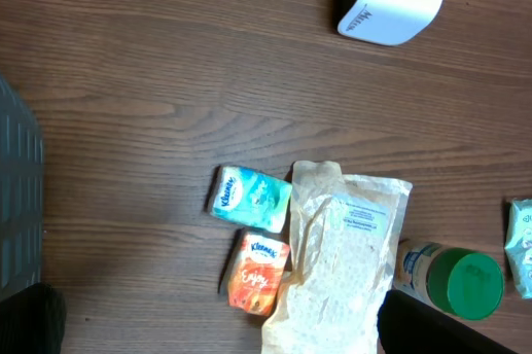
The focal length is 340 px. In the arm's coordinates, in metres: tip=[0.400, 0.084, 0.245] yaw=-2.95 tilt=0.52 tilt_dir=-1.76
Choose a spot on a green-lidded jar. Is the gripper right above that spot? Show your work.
Green-lidded jar: at (449, 276)
Spot straight below the gripper: (166, 223)
Error right in the image ≈ 0.259 m
Error up in the image ≈ -0.044 m
Image right, in the arm's axes = (cos(yaw), sin(yaw)) = (cos(-2.95), sin(-2.95)) = (-0.982, -0.190)
Image up, in the arm's axes = (-sin(yaw), cos(yaw)) = (0.190, -0.982)
Move = error right · image right + error up · image up = 0.259 · (-0.982, -0.190) + (-0.044) · (0.190, -0.982) = (-0.263, -0.006) m
Target = tip + move = (0.400, 0.084) + (-0.263, -0.006) = (0.137, 0.078) m
Length of the move = √((-0.263)² + (-0.006)²) = 0.263 m
Lined up (within 0.02 m)? 0.263 ≥ 0.02, so no
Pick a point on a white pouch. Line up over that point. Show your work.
White pouch: at (348, 207)
Spot straight below the gripper: (166, 223)
Error right in the image ≈ 0.180 m
Error up in the image ≈ 0.018 m
Image right, in the arm's axes = (cos(yaw), sin(yaw)) = (cos(-2.95), sin(-2.95)) = (-0.982, -0.190)
Image up, in the arm's axes = (-sin(yaw), cos(yaw)) = (0.190, -0.982)
Move = error right · image right + error up · image up = 0.180 · (-0.982, -0.190) + 0.018 · (0.190, -0.982) = (-0.173, -0.052) m
Target = tip + move = (0.400, 0.084) + (-0.173, -0.052) = (0.227, 0.032) m
Length of the move = √((-0.173)² + (-0.052)²) = 0.181 m
Already lined up (within 0.02 m)? 0.181 ≥ 0.02, so no
